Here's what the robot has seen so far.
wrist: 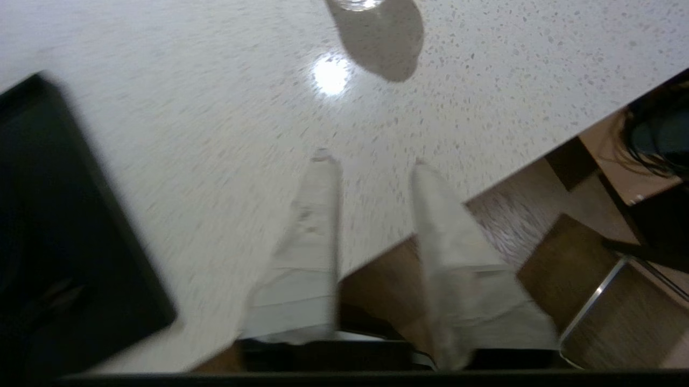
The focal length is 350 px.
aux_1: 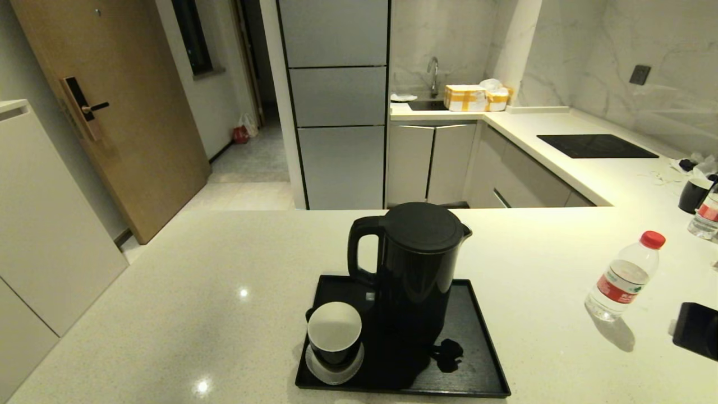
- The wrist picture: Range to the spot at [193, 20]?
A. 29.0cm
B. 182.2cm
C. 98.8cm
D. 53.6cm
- A
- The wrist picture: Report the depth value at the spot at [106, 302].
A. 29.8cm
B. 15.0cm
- A
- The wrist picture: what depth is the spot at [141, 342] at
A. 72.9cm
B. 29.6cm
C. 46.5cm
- B
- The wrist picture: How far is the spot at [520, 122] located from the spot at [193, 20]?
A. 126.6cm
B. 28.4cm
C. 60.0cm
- B
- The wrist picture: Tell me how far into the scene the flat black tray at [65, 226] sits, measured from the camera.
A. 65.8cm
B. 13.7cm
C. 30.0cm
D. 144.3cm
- C
